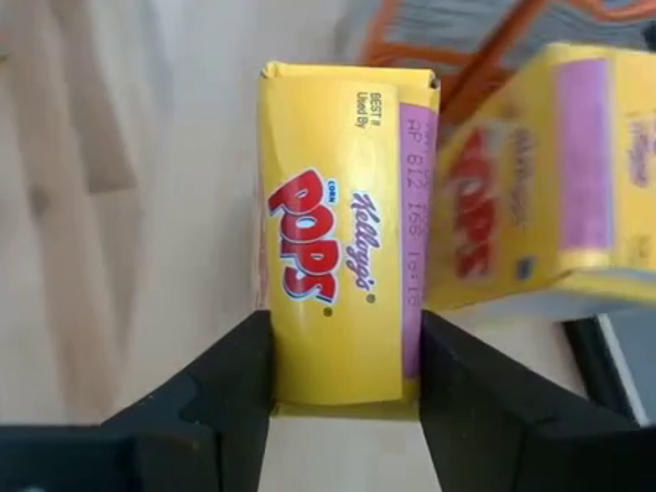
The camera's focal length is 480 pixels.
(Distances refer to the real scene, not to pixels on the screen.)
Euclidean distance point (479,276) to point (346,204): 0.079 meters
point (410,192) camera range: 0.098 meters
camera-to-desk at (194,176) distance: 0.230 meters
